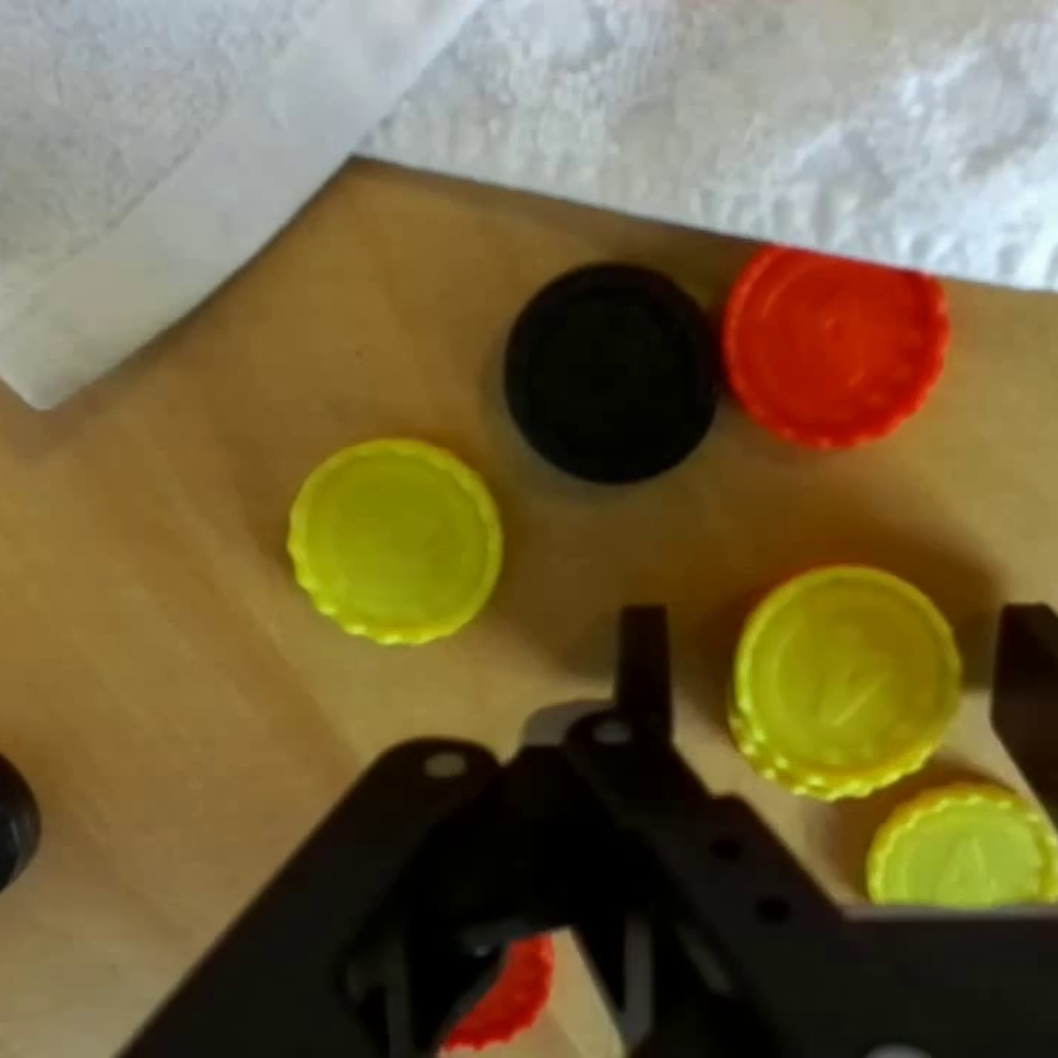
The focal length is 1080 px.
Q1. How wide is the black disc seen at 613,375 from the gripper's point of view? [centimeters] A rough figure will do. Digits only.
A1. 3

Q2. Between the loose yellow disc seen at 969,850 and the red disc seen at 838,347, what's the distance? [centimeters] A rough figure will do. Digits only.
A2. 9

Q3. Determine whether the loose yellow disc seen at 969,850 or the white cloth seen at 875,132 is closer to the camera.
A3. white cloth

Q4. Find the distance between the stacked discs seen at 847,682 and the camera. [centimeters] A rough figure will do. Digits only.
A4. 15

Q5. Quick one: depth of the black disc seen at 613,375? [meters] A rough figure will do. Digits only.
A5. 0.15

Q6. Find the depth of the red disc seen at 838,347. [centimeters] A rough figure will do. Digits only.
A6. 15

